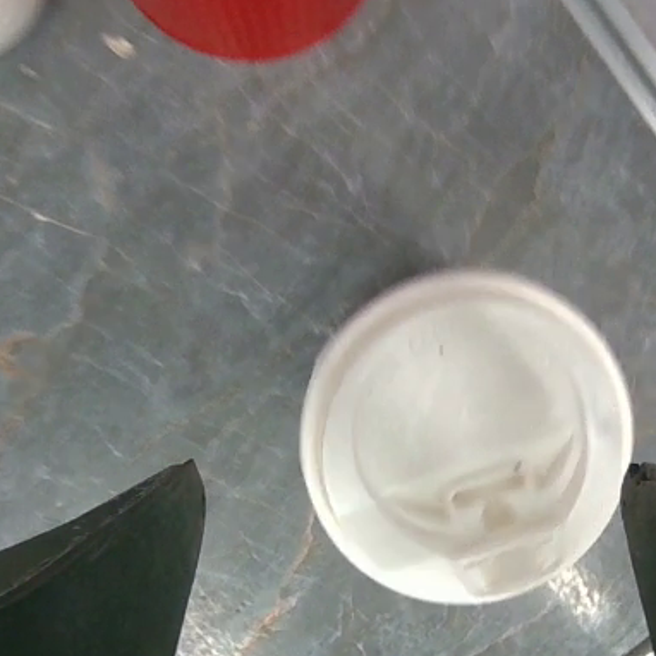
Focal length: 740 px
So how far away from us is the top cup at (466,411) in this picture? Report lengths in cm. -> 19 centimetres
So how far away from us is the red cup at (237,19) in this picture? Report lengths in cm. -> 27 centimetres
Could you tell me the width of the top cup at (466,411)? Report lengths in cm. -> 9 centimetres
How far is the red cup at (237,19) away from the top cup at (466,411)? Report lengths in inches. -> 7 inches
